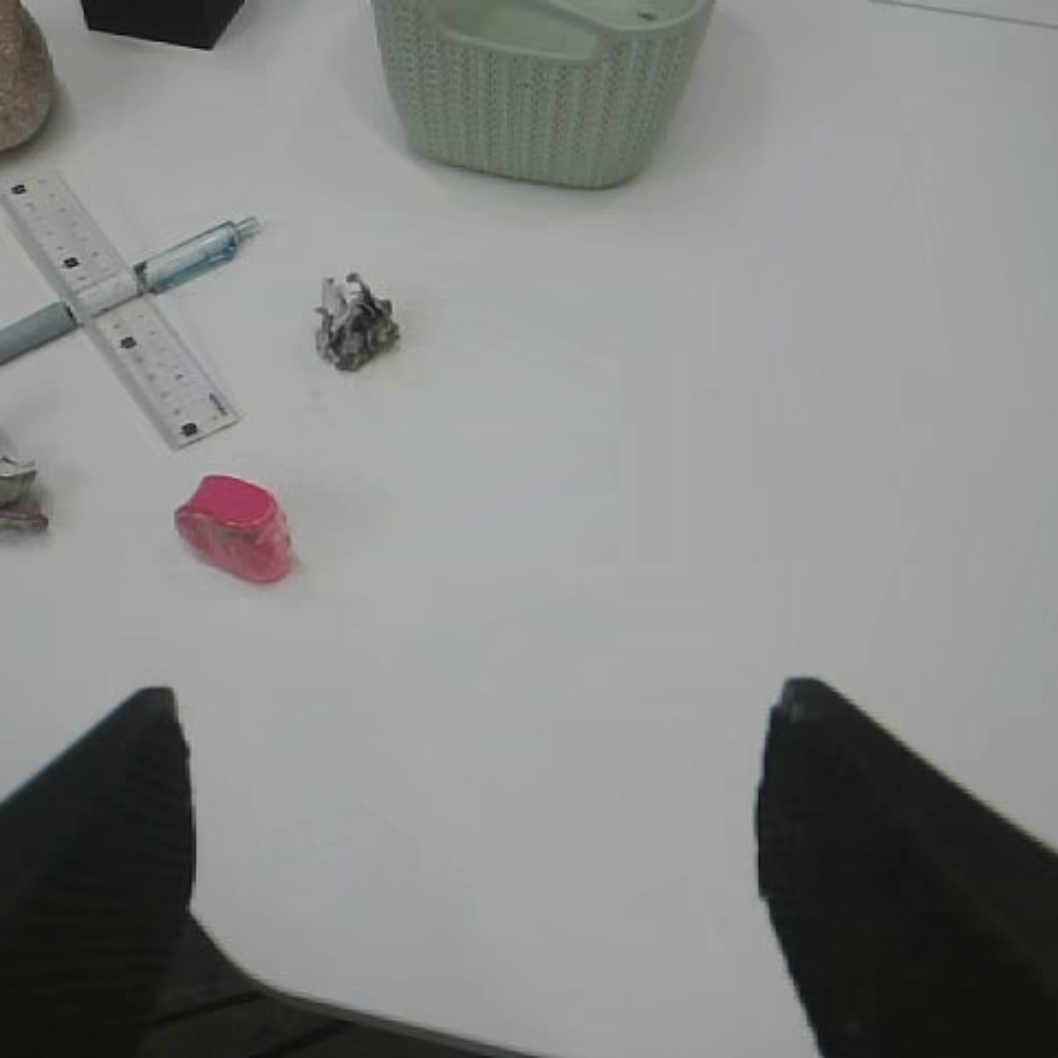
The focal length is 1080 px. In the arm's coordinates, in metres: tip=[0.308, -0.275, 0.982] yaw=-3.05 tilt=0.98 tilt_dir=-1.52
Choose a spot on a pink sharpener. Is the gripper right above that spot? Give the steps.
Pink sharpener: pixel (232, 525)
Going straight down, the gripper lands at: (420, 986)
Offset right in the picture ≈ -0.065 m
Offset up in the picture ≈ 0.138 m
Picture right, in the arm's axes = (cos(yaw), sin(yaw)) = (cos(-3.05), sin(-3.05)) = (-0.996, -0.091)
Picture up, in the arm's axes = (-sin(yaw), cos(yaw)) = (0.091, -0.996)
Move = offset right * picture right + offset up * picture up = -0.065 * (-0.996, -0.091) + 0.138 * (0.091, -0.996) = (0.077, -0.132) m
New position = tip + move = (0.308, -0.275) + (0.077, -0.132) = (0.385, -0.407) m
Distance to move = sqrt(0.077^2 + (-0.132)^2) = 0.153 m
Lined up (within 0.02 m)? 0.153 >= 0.02, so no
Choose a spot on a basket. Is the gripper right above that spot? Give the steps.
Basket: pixel (534, 87)
Going straight down, the gripper lands at: (420, 986)
Offset right in the picture ≈ 0.046 m
Offset up in the picture ≈ 0.355 m
Picture right, in the arm's axes = (cos(yaw), sin(yaw)) = (cos(-3.05), sin(-3.05)) = (-0.996, -0.091)
Picture up, in the arm's axes = (-sin(yaw), cos(yaw)) = (0.091, -0.996)
Move = offset right * picture right + offset up * picture up = 0.046 * (-0.996, -0.091) + 0.355 * (0.091, -0.996) = (-0.014, -0.358) m
New position = tip + move = (0.308, -0.275) + (-0.014, -0.358) = (0.294, -0.633) m
Distance to move = sqrt((-0.014)^2 + (-0.358)^2) = 0.358 m
Lined up (within 0.02 m)? 0.358 >= 0.02, so no
